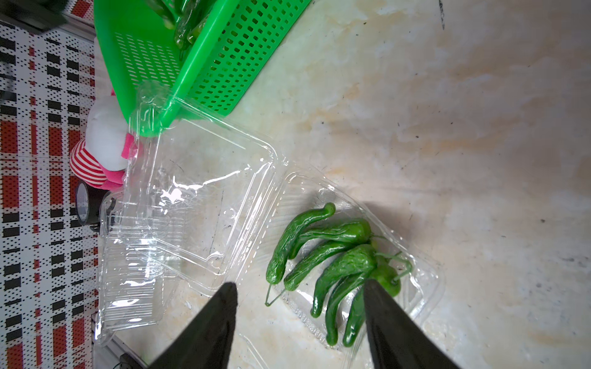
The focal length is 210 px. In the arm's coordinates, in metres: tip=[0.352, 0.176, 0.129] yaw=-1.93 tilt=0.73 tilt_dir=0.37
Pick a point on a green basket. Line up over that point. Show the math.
Green basket: at (247, 27)
Going straight down, the gripper lands at: (351, 255)
Error right in the picture ~ -0.082 m
Error up in the picture ~ 0.185 m
Picture right, in the arm's axes = (cos(yaw), sin(yaw)) = (cos(-1.93), sin(-1.93)) = (-0.352, -0.936)
Picture up, in the arm's axes = (-sin(yaw), cos(yaw)) = (0.936, -0.352)
Move = error right * picture right + error up * picture up = -0.082 * (-0.352, -0.936) + 0.185 * (0.936, -0.352) = (0.202, 0.012) m
New position = tip + move = (0.352, 0.176) + (0.202, 0.012) = (0.554, 0.188) m
Distance to move = sqrt(0.202**2 + 0.012**2) = 0.202 m
Lined up before the move (within 0.02 m)? 0.202 >= 0.02, so no
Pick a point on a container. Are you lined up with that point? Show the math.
Container: at (212, 182)
Going straight down, the gripper lands at: (351, 255)
Error right in the picture ~ -0.217 m
Error up in the picture ~ 0.061 m
Picture right, in the arm's axes = (cos(yaw), sin(yaw)) = (cos(-1.93), sin(-1.93)) = (-0.352, -0.936)
Picture up, in the arm's axes = (-sin(yaw), cos(yaw)) = (0.936, -0.352)
Move = error right * picture right + error up * picture up = -0.217 * (-0.352, -0.936) + 0.061 * (0.936, -0.352) = (0.133, 0.182) m
New position = tip + move = (0.352, 0.176) + (0.133, 0.182) = (0.485, 0.358) m
Distance to move = sqrt(0.133**2 + 0.182**2) = 0.225 m
Lined up (within 0.02 m)? 0.225 >= 0.02, so no
